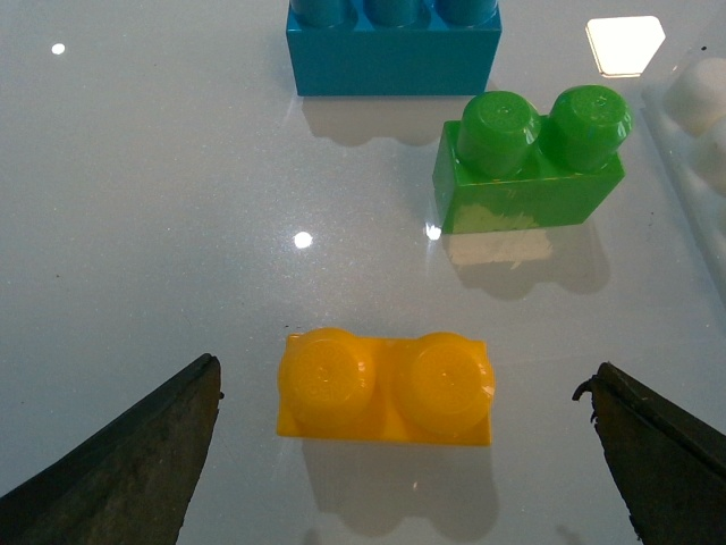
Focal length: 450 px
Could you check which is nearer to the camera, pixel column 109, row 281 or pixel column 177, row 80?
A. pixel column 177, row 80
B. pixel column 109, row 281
B
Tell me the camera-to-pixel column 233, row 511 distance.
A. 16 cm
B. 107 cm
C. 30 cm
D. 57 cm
A
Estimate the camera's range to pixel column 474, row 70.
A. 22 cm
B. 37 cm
A
